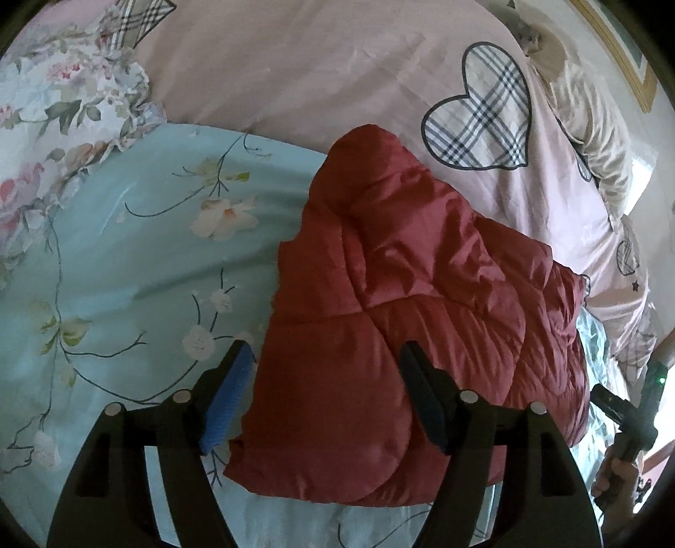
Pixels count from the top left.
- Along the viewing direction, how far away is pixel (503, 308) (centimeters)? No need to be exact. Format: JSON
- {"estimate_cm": 18}
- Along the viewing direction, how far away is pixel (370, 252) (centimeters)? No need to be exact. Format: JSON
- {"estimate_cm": 18}
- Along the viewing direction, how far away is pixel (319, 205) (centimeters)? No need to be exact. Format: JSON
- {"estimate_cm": 20}
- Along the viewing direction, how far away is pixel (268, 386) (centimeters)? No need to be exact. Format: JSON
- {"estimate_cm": 13}
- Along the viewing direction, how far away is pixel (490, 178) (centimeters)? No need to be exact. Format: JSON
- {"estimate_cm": 32}
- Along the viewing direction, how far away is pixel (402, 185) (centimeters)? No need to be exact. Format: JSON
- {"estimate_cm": 19}
